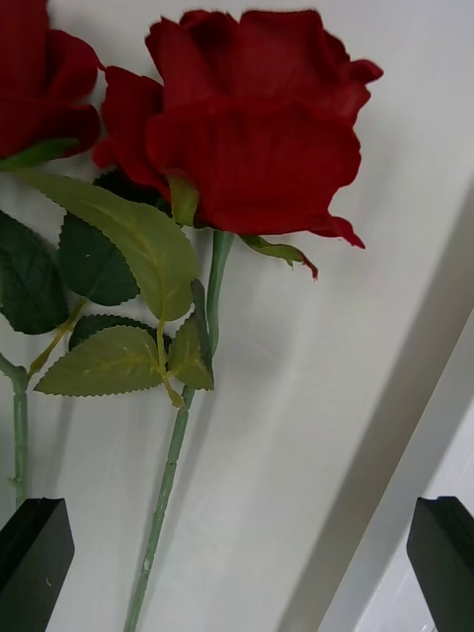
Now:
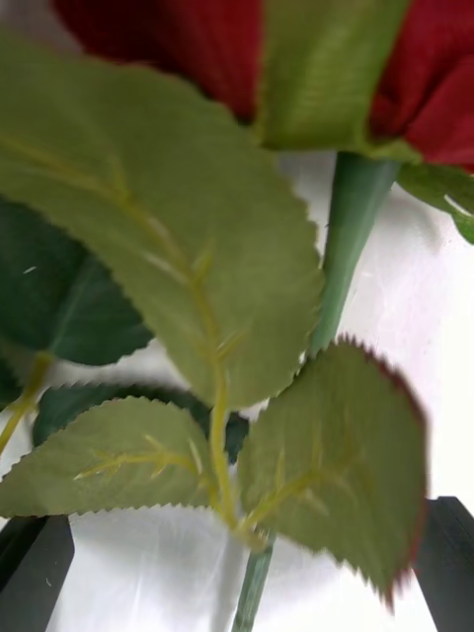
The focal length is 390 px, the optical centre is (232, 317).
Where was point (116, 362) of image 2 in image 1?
[119, 304]
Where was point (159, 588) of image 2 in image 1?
[124, 454]
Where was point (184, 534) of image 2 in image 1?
[142, 417]
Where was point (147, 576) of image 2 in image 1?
[118, 444]
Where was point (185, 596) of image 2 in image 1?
[139, 462]
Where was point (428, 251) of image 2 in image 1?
[276, 266]
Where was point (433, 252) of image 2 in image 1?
[278, 267]
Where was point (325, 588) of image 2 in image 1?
[223, 464]
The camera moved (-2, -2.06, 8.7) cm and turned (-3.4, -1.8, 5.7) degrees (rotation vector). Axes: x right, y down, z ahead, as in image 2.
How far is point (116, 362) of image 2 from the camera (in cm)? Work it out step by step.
Same point in image 1: (119, 304)
Lens distortion: small
With the camera's turn undone = (119, 304) rotated by (3.4, 1.8, -5.7) degrees = (130, 292)
Shift in y = 292 - 362 = -70 px
Pixels from centre = 292 - 317 = -25 px
Depth = (focal length × move down - pixels from centre × move ahead) / shift = (390 × (-2.06) - (-25) × 8.7) / (-70) = (-803.4 - (-217.5)) / (-70) = -585.9 / (-70) = 8.4 cm
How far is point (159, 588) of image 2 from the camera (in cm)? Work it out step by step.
Same point in image 1: (124, 454)
Lens distortion: small
With the camera's turn undone = (124, 454) rotated by (3.4, 1.8, -5.7) degrees = (152, 437)
Shift in y = 437 - 588 = -151 px
Pixels from centre = 437 - 317 = 120 px
Depth = (focal length × move down - pixels from centre × move ahead) / shift = (390 × (-2.06) - 120 × 8.7) / (-151) = (-803.4 - 1044) / (-151) = -1847.4 / (-151) = 12.2 cm
